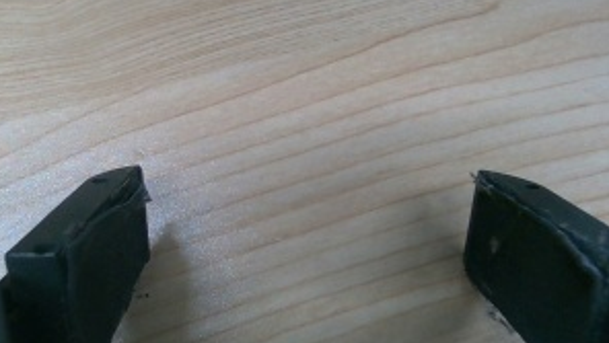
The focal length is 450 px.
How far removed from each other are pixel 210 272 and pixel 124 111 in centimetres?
5.4

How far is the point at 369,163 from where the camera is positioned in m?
0.12

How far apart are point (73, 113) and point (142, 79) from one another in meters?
0.02

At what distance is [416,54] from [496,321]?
80 millimetres

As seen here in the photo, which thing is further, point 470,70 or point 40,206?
point 470,70

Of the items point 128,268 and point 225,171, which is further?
point 225,171

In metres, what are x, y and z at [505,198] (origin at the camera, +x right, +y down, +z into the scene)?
(0.036, 0.005, 0.084)

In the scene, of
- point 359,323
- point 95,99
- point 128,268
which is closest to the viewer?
point 128,268

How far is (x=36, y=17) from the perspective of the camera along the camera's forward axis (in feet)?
0.45

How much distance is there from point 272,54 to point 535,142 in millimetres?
81

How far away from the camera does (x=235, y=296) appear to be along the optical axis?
106 mm

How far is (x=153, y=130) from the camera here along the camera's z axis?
0.12 metres

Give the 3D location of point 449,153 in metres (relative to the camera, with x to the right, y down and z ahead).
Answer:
(0.040, -0.005, 0.128)

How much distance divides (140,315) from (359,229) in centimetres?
5.7

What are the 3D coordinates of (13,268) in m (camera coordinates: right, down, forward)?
(-0.042, 0.014, 0.061)

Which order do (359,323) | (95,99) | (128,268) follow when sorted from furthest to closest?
(95,99) → (359,323) → (128,268)

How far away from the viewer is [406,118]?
132 millimetres

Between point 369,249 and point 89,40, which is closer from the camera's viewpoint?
point 369,249

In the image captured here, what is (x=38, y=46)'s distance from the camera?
13.3cm

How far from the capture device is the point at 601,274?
6.6cm

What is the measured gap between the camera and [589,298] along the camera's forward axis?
0.219 feet

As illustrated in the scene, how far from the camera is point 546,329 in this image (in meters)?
0.07
